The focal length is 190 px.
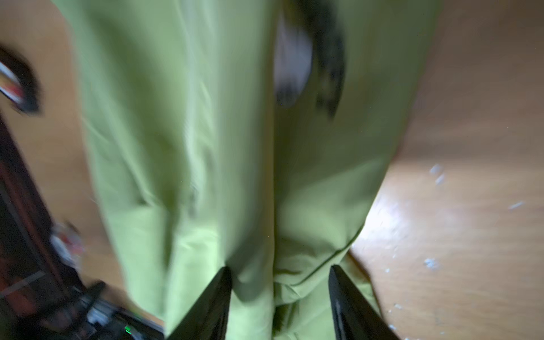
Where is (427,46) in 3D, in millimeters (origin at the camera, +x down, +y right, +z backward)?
(-63, 83, -105)

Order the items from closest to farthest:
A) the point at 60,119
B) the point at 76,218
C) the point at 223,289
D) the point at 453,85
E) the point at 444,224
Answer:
the point at 223,289 → the point at 453,85 → the point at 444,224 → the point at 60,119 → the point at 76,218

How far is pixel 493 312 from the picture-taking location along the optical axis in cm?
12.9

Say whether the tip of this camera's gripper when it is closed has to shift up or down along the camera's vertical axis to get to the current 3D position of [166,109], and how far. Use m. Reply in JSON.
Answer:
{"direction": "up", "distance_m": 0.087}

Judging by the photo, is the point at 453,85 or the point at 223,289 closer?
the point at 223,289

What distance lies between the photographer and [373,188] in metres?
0.131

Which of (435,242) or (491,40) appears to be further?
(435,242)

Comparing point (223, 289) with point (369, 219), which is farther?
point (369, 219)

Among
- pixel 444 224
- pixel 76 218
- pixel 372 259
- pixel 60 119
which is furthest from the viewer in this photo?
pixel 76 218

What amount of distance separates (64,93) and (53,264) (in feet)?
1.710

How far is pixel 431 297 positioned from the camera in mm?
143

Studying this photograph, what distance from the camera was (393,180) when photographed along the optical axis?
131 millimetres

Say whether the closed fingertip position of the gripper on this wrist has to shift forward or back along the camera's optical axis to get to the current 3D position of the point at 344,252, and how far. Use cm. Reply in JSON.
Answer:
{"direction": "forward", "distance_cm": 4.8}

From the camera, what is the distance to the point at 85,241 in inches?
16.49

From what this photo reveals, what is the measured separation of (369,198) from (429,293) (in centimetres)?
8.5

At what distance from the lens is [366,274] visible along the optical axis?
160mm

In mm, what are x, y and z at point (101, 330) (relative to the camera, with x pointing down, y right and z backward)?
(342, -399, -428)

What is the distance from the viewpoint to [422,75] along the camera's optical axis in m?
0.110

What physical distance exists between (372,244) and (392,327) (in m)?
0.077

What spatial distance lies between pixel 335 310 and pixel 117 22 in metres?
0.185

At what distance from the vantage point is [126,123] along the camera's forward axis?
119 mm

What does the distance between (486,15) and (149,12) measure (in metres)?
0.182

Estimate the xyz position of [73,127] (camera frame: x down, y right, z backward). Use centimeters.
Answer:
(-6.0, -32.6, -30.2)

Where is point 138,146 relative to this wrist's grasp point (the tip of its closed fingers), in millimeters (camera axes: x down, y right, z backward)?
(-64, -89, -28)

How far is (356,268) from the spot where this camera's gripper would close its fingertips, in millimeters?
99

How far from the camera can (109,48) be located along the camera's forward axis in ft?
0.370

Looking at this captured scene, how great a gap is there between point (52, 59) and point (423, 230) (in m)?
0.483
